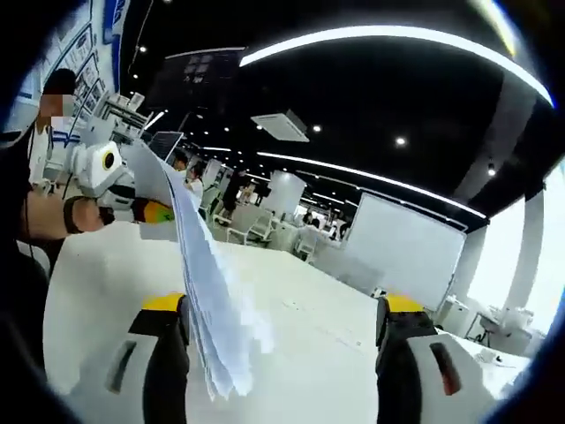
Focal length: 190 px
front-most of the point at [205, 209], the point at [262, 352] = point at [262, 352]
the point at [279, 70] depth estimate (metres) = 2.19
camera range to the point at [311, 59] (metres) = 1.79
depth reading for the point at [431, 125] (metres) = 1.78
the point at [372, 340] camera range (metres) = 0.41
